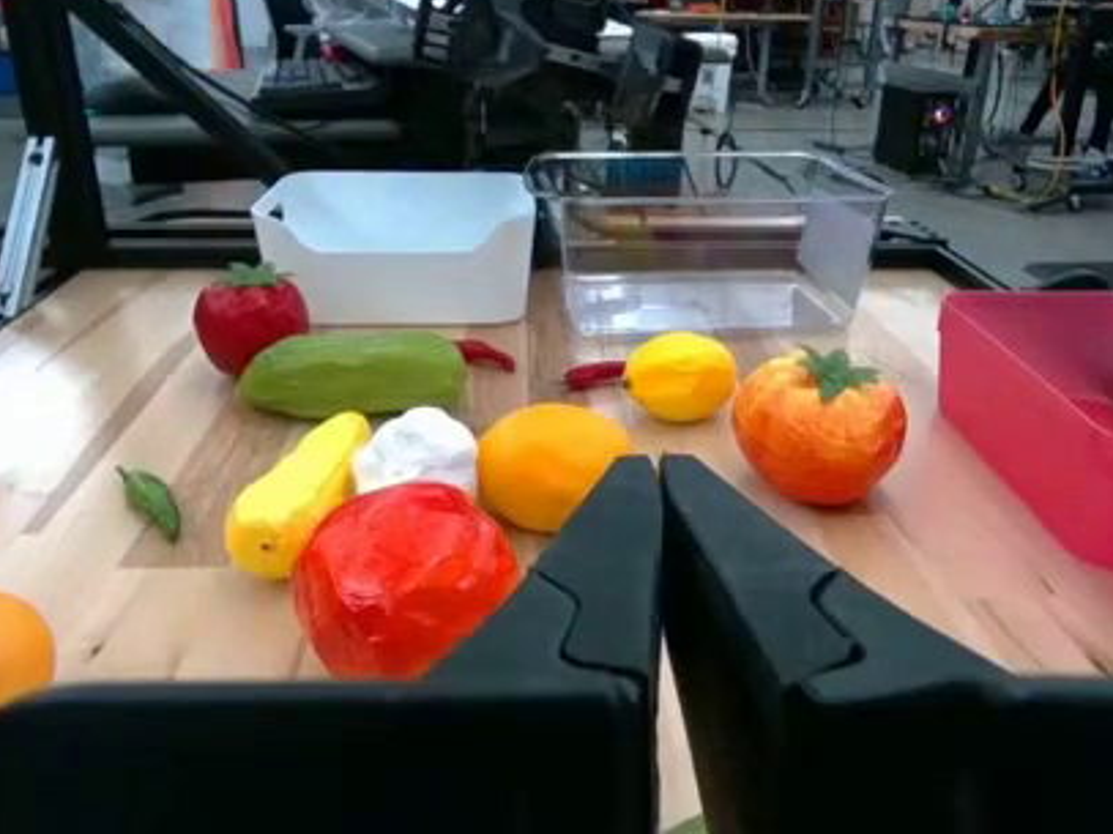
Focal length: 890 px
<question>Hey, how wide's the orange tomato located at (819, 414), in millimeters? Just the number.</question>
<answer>74</answer>
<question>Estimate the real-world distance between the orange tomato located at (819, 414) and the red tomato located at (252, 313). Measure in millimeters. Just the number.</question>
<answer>317</answer>
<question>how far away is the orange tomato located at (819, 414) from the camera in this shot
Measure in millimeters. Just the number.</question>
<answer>402</answer>
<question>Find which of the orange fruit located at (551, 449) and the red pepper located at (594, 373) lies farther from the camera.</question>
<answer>red pepper</answer>
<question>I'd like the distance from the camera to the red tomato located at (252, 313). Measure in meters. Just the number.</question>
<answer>0.506</answer>
